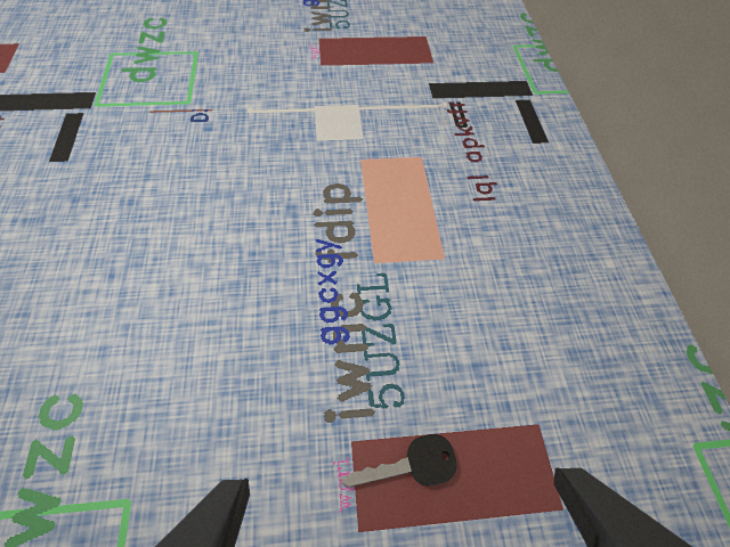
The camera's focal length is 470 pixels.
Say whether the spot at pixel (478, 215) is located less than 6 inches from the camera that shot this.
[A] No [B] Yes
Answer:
A
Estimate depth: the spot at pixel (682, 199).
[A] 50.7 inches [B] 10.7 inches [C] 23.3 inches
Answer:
A
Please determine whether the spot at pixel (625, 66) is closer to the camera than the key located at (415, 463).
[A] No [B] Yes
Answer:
A
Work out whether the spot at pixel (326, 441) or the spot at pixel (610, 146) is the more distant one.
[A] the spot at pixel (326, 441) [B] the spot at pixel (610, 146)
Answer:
B
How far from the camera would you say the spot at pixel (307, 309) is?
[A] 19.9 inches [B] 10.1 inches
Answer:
B
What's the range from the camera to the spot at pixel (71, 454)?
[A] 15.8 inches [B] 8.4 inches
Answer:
B
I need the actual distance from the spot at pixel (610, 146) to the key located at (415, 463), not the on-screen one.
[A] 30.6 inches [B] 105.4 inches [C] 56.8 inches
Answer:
C
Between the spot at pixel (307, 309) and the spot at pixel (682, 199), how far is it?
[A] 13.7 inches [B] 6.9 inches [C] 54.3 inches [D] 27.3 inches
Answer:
C
